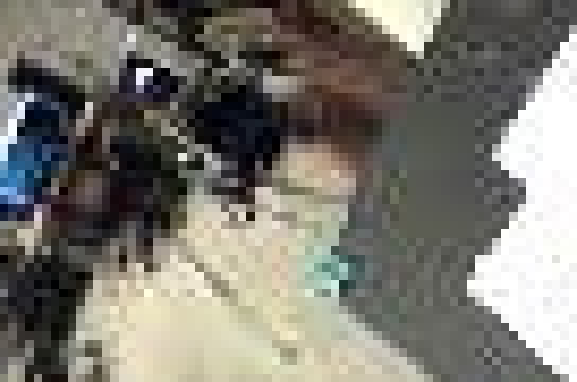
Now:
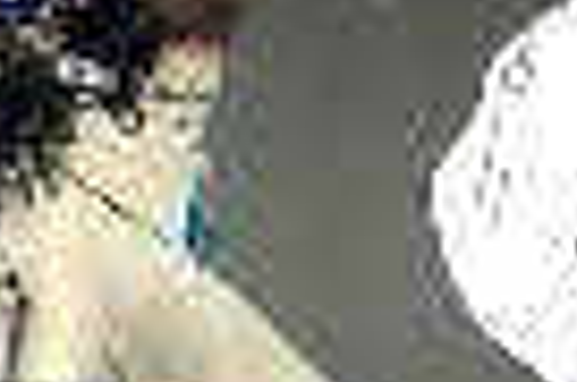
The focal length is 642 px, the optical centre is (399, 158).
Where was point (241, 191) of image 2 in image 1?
[386, 238]
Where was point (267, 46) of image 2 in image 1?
[413, 133]
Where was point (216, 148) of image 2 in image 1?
[364, 204]
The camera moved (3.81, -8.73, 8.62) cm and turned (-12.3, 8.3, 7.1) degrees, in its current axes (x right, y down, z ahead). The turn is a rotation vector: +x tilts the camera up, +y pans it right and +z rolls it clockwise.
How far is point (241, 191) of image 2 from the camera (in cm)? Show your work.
In image 1: (386, 238)
Lens distortion: small
With the camera's turn undone = (386, 238) rotated by (12.3, -8.3, -7.1) degrees = (294, 107)
Shift in y = 107 - 191 = -84 px
Pixels from centre = 107 - 158 = -51 px
Depth = (focal length * move down - pixels from centre * move ahead) / shift = (642 * (-8.73) - (-51) * 8.62) / (-84) = (-5604.66 - (-439.62)) / (-84) = -5165.04 / (-84) = 61.5 cm
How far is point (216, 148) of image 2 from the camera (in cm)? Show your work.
In image 1: (364, 204)
Lens distortion: small
With the camera's turn undone = (364, 204) rotated by (12.3, -8.3, -7.1) degrees = (266, 75)
Shift in y = 75 - 148 = -73 px
Pixels from centre = 75 - 158 = -83 px
Depth = (focal length * move down - pixels from centre * move ahead) / shift = (642 * (-8.73) - (-83) * 8.62) / (-73) = (-5604.66 - (-715.46)) / (-73) = -4889.2 / (-73) = 67.0 cm
